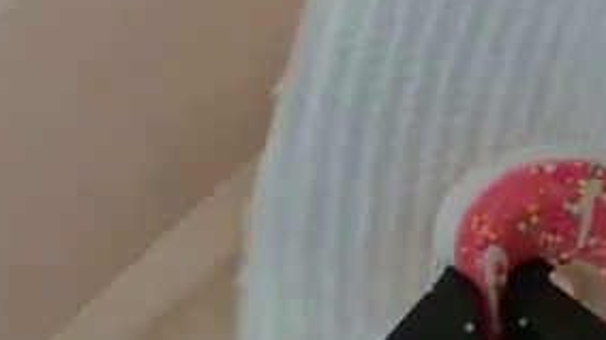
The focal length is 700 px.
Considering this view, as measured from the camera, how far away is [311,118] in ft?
0.413

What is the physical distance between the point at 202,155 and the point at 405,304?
0.150ft

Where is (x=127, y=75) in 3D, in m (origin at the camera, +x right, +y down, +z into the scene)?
(-0.030, -0.016, 0.127)

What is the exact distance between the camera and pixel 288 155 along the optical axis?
0.414ft

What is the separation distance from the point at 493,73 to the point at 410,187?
26mm

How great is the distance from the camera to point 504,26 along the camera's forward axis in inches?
4.93

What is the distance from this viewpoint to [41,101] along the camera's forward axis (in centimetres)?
12.7

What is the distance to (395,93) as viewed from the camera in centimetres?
12.6

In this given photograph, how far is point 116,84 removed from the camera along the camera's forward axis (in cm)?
12.7

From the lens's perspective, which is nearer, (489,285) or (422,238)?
(489,285)

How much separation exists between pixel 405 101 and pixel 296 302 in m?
0.042

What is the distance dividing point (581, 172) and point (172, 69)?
7.2 cm

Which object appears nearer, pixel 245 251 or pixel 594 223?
pixel 594 223

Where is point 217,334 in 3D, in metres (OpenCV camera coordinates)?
(-0.015, 0.030, 0.129)

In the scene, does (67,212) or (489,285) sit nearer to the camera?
(489,285)

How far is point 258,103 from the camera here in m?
0.127

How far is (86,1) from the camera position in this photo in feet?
0.416

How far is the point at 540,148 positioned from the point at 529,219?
3.4 cm

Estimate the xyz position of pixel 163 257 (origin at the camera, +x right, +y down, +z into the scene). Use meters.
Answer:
(-0.024, 0.016, 0.129)

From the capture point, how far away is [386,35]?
12.5 cm

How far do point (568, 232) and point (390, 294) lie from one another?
0.040 meters
